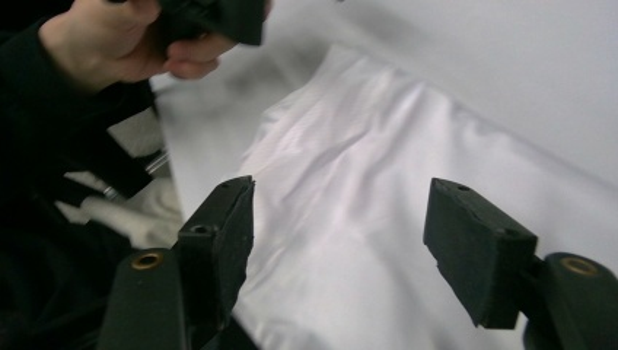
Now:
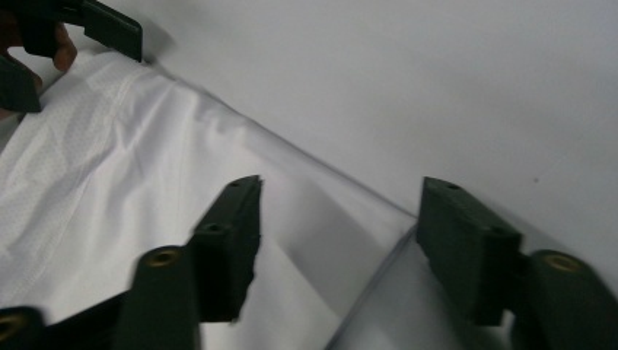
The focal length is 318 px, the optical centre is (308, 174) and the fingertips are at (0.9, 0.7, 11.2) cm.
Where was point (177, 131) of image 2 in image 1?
[427, 126]
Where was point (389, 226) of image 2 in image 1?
out of view
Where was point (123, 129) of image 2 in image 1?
[380, 116]
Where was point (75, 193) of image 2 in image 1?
[330, 165]
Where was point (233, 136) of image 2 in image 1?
[495, 140]
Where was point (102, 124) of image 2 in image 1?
[363, 109]
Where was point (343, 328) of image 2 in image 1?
out of view
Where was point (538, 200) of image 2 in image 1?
out of view
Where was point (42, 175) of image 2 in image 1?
[312, 145]
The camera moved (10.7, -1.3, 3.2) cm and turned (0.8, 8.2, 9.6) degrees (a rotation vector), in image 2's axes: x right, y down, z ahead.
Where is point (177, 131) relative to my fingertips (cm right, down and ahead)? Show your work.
Same point in image 1: (427, 126)
Lens distortion: small
Corrected for the turn = (427, 126) rotated by (-0.8, -8.2, -9.6) degrees = (369, 118)
Shift in x = 369 - 177 = 192 px
Pixels from centre = 369 - 308 = 61 px
Depth = (focal length · move right - pixels from centre · move ahead) / shift = (318 · 10.7 - 61 · 3.2) / 192 = (3402.6 - 195.2) / 192 = 3207.4 / 192 = 16.7 cm
Right of the camera = (x - centre x) · depth / focal length = (177 - 308) · 16.7 / 318 = -6.9 cm
Down from the camera = (y - centre y) · depth / focal length = (131 - 174) · 16.7 / 318 = -2.3 cm
From the fingertips = (right, down, depth) - fingertips = (-6.9, -2.3, 16.7) - (0.9, 0.7, 11.2) = (-7.8, -3.0, 5.5) cm
Between the fingers? no
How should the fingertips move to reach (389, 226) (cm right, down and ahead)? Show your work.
Same point in image 1: out of view, so can't triangulate
Estimated depth ≈ 11.2 cm
Right of the camera = (x - centre x) · depth / focal length = (389 - 308) · 11.2 / 318 = 2.9 cm
Down from the camera = (y - centre y) · depth / focal length = (226 - 174) · 11.2 / 318 = 1.8 cm
From the fingertips = (right, down, depth) - fingertips = (2.9, 1.8, 11.2) - (0.9, 0.7, 11.2) = (2.0, 1.1, 0.0) cm
Between the fingers? maybe
